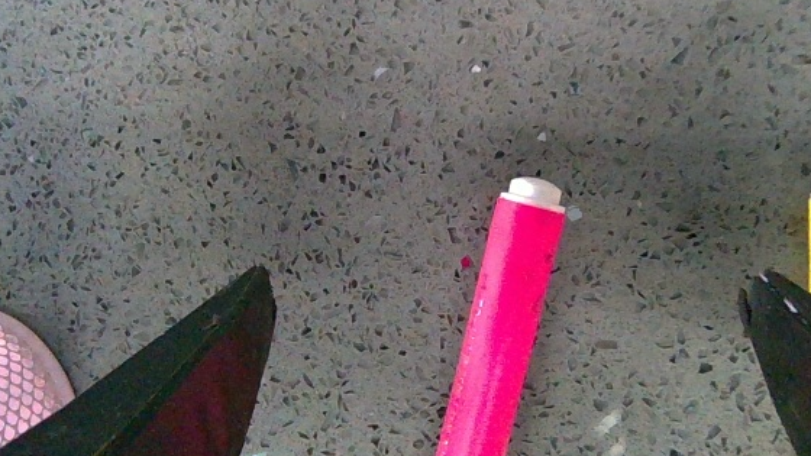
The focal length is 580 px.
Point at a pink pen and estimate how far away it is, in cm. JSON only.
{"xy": [527, 223], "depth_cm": 12.7}
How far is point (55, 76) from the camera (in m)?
0.17
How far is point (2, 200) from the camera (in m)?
0.16
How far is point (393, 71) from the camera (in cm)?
14.7
